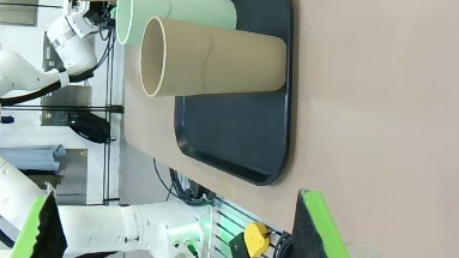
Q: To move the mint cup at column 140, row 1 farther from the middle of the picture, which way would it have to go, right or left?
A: Left
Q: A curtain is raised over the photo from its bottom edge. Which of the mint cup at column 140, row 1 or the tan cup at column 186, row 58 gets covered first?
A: The tan cup
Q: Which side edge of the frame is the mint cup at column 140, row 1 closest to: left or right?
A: Left
